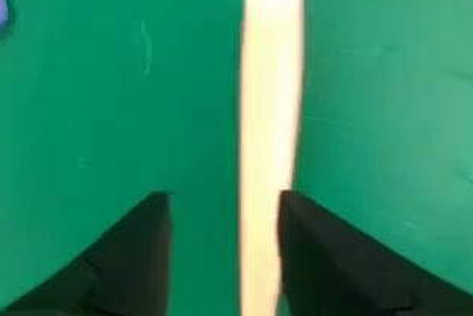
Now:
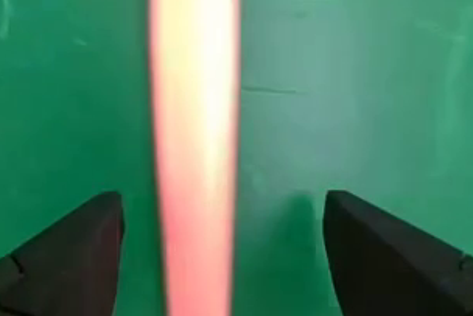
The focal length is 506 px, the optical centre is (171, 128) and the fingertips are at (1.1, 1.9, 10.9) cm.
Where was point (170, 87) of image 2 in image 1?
[248, 120]
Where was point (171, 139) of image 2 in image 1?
[248, 159]
